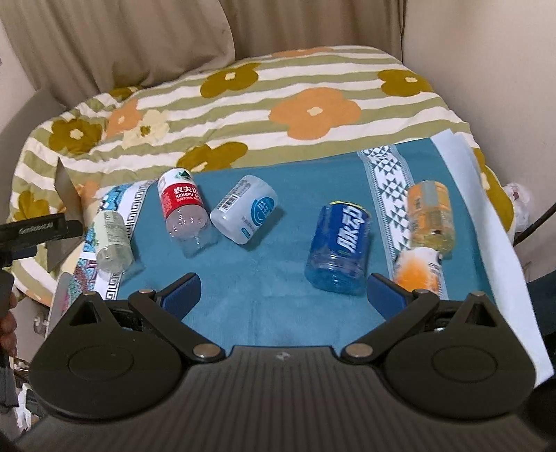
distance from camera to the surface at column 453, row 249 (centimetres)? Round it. 28 cm
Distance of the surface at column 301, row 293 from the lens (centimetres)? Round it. 30 cm
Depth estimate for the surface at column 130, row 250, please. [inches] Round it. 13 in
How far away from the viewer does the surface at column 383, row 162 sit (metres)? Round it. 0.39 m
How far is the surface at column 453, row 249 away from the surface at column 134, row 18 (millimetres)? 1566 mm
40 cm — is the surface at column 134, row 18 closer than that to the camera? No
